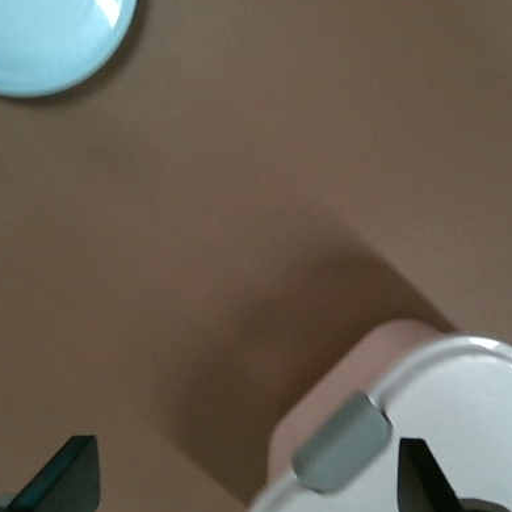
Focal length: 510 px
Aiming the tool tip at the empty blue plate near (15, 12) without moving forward requires 194 millimeters to the left and 243 millimeters up.
The along-axis distance from the fingertips to the empty blue plate works out to 247 millimeters.
